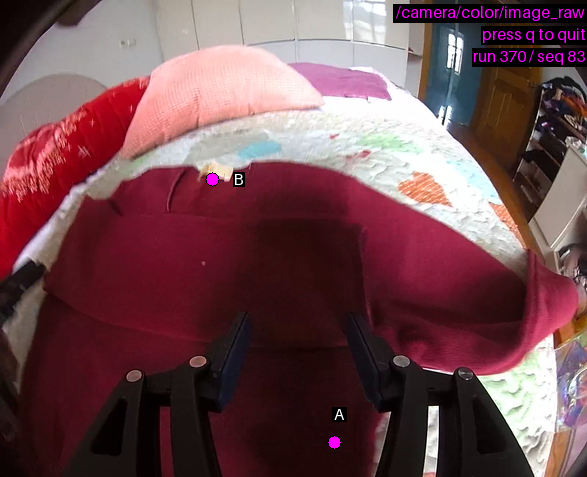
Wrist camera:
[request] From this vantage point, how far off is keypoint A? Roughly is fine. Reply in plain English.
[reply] Around 3 inches.
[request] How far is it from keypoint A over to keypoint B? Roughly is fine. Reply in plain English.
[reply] I'd say 10 inches.
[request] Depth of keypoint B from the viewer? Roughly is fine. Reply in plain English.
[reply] Its depth is about 9 inches.
